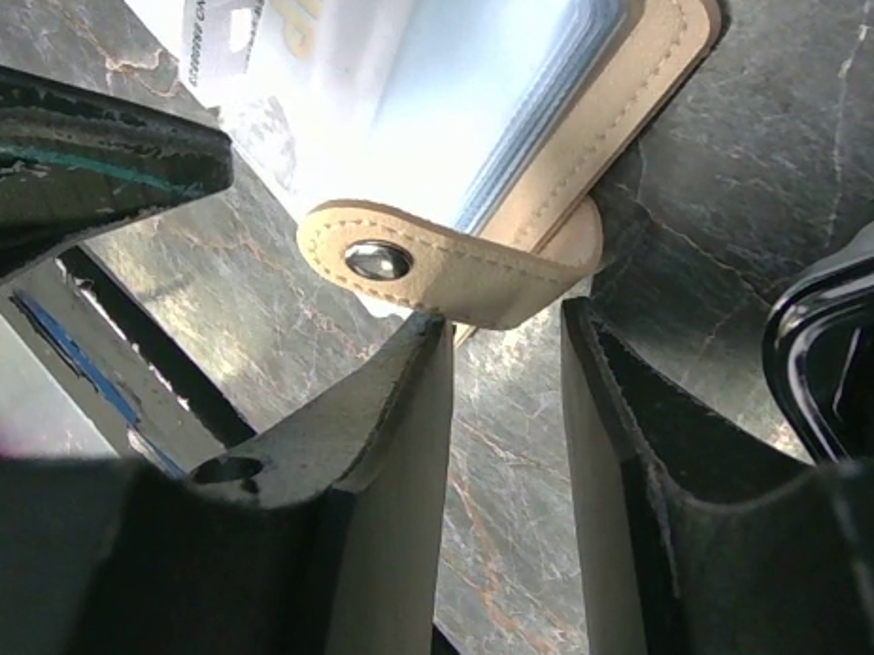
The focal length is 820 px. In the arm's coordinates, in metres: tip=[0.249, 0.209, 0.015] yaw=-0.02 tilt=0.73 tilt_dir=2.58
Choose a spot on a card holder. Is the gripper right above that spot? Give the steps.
Card holder: pixel (487, 274)
Going straight down, the gripper lands at: (540, 289)
Offset right in the picture: about 0.011 m (measured in the arm's xy plane; from this camera angle, the point appears left of the landing spot)
Offset up in the picture: about 0.022 m
Picture right, in the arm's axes = (cos(yaw), sin(yaw)) = (cos(-0.02), sin(-0.02)) = (1.000, -0.020)
Picture up, in the arm's axes = (-sin(yaw), cos(yaw)) = (0.020, 1.000)
Move = offset right * picture right + offset up * picture up = 0.011 * (1.000, -0.020) + 0.022 * (0.020, 1.000) = (0.011, 0.022) m
Goal = tip + move = (0.249, 0.209) + (0.011, 0.022) = (0.260, 0.231) m
Distance to move = sqrt(0.011^2 + 0.022^2) = 0.025 m
Lined up (within 0.02 m)? 0.025 >= 0.02, so no
